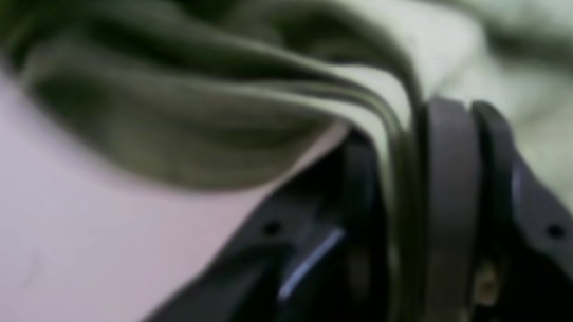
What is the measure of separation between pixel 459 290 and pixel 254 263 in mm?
37

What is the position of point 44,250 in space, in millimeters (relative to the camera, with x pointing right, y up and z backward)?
(-75, -30, -207)

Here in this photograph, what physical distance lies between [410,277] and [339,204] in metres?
0.020

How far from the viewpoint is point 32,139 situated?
0.212 meters

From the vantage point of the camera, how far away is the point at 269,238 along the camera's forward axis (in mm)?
86

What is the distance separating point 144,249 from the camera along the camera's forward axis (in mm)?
199

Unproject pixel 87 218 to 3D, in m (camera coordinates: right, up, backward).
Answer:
(-0.062, -0.019, -0.205)

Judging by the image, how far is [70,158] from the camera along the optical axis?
20.8cm

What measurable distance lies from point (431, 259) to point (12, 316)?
0.536ft

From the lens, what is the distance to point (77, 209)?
0.675 ft

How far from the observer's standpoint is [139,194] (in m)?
0.201

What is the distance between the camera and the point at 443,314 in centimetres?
9.7

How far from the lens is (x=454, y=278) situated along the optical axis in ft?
0.307

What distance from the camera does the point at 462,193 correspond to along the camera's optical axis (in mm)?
92

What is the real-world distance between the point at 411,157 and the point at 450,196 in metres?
0.013

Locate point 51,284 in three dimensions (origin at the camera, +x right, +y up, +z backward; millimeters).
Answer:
(-73, -40, -206)
